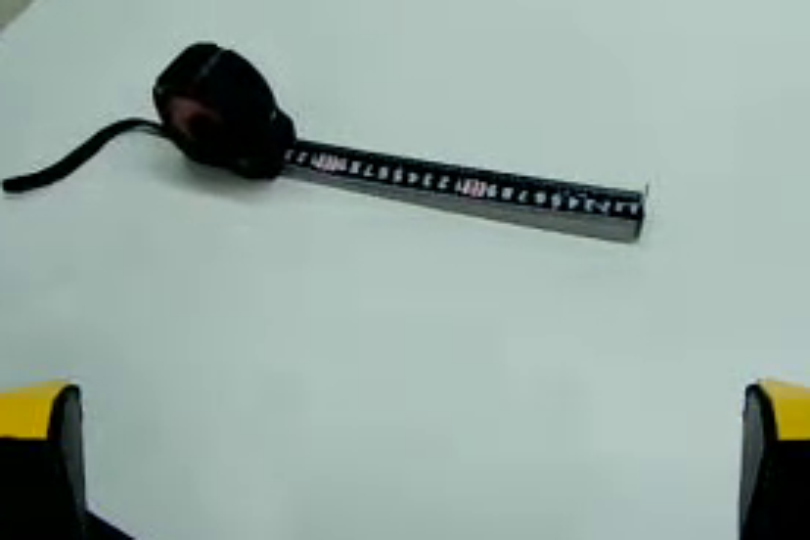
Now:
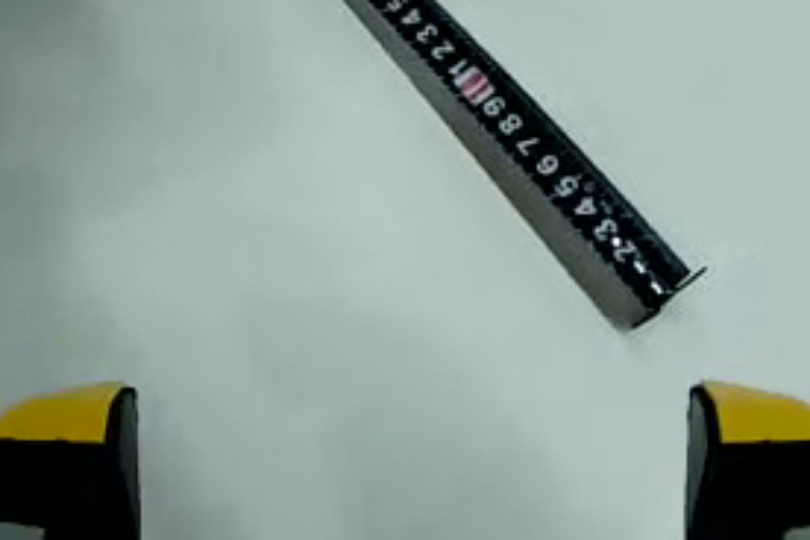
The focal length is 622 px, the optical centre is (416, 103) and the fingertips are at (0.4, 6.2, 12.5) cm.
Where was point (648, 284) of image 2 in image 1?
[629, 211]
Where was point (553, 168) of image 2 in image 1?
[543, 197]
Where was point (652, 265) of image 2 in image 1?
[624, 202]
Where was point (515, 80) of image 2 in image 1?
[493, 171]
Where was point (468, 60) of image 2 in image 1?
[461, 178]
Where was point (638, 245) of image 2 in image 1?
[610, 200]
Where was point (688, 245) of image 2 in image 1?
[630, 188]
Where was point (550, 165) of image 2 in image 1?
[541, 197]
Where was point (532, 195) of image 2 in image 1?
[543, 215]
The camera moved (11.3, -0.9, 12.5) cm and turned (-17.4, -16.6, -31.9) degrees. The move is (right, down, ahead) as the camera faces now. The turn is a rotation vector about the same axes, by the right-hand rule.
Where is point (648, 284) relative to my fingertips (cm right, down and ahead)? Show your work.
Match in image 1: (629, 211)
Lens distortion: significant, but it mostly cancels in the depth
With the camera's turn undone = (629, 211) rotated by (17.4, 16.6, 31.9) degrees = (786, 190)
Disparity in x = 786 - 648 = 138 px
Pixels from centre = 786 - 416 = 370 px
Depth = (focal length · move right - pixels from centre · move ahead) / disparity = (622 · 11.3 - 370 · 12.5) / 138 = (7028.6 - 4625) / 138 = 2403.6 / 138 = 17.4 cm
Right of the camera ≈ 7.1 cm
Down from the camera ≈ 5.5 cm
Offset = (right, down, depth) - fingertips = (7.1, 5.5, 17.4) - (0.4, 6.2, 12.5) = (6.7, -0.7, 4.9) cm
Between the fingers? no
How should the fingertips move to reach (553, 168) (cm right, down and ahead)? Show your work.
Match in image 1: (543, 197)
Lens distortion: small
With the camera's turn undone = (543, 197) rotated by (17.4, 16.6, 31.9) degrees = (711, 125)
Disparity in x = 711 - 553 = 158 px
Pixels from centre = 711 - 416 = 295 px
Depth = (focal length · move right - pixels from centre · move ahead) / disparity = (622 · 11.3 - 295 · 12.5) / 158 = (7028.6 - 3687.5) / 158 = 3341.1 / 158 = 21.1 cm
Right of the camera = (x - centre x) · depth / focal length = (553 - 416) · 21.1 / 622 = 4.6 cm
Down from the camera = (y - centre y) · depth / focal length = (168 - 103) · 21.1 / 622 = 2.2 cm
Offset = (right, down, depth) - fingertips = (4.6, 2.2, 21.1) - (0.4, 6.2, 12.5) = (4.2, -4.0, 8.6) cm
Between the fingers? no
